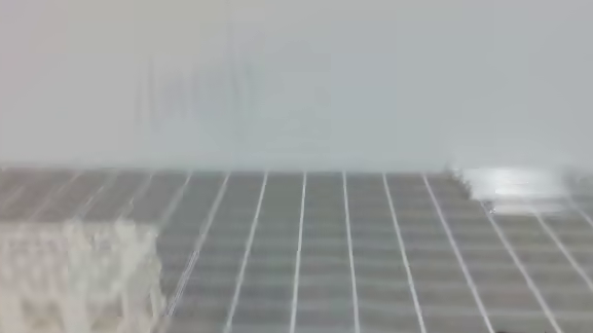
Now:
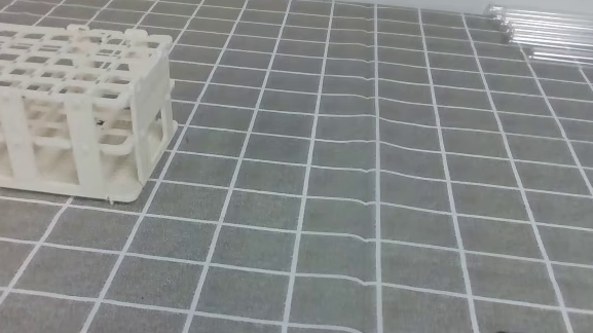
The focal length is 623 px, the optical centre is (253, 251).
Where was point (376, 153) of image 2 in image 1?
[355, 316]
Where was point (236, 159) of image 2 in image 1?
[222, 332]
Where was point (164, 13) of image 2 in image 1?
[151, 197]
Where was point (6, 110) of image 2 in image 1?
[4, 309]
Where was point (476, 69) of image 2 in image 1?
[441, 226]
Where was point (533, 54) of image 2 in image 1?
[494, 209]
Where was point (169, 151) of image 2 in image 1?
[158, 329]
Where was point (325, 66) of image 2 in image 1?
[301, 233]
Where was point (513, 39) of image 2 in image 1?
[473, 196]
